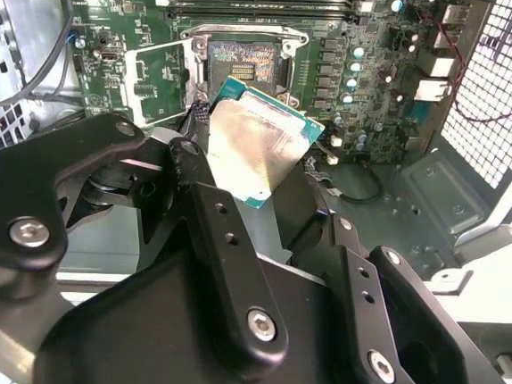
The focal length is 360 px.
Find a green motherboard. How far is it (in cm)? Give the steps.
Pixel: (325, 35)
Edges: (74, 60), (416, 60)
Span in pixels = 416 − 74 = 342 px
True span ≈ 28.4 cm
Distance from the camera = focal length × true span / span in pixels = 360 × 28.4 / 342 = 29.9 cm
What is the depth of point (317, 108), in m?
0.32
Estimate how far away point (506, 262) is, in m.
0.22
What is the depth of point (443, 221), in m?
0.24
